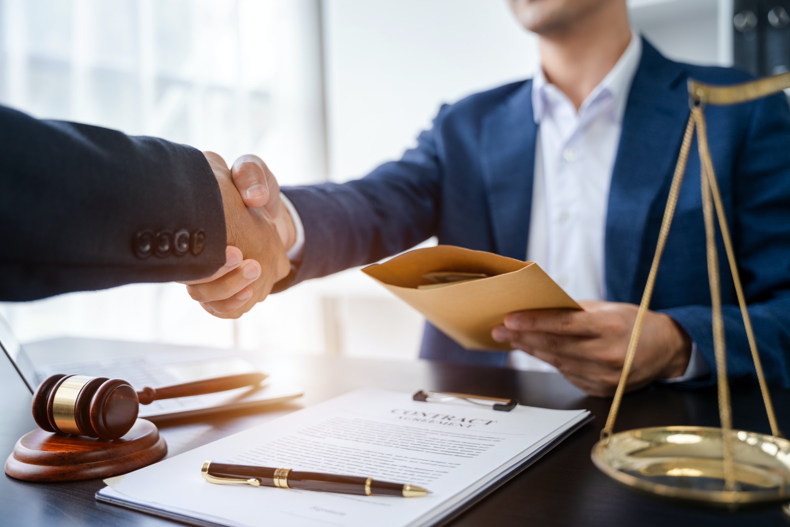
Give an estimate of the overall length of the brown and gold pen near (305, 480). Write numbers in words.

fourteen centimetres

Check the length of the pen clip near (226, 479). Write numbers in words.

four centimetres

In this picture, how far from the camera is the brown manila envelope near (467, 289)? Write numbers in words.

sixty-two centimetres

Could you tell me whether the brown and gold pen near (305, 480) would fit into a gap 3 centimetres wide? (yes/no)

yes

